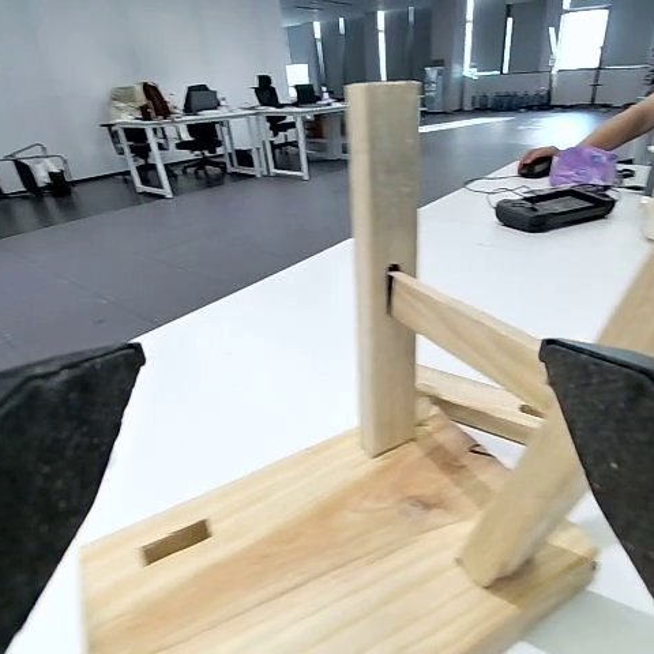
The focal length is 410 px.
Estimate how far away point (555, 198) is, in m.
0.793
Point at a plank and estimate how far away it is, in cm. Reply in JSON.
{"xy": [383, 109], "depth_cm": 18.3}
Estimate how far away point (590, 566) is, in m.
0.206
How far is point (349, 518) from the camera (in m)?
0.230
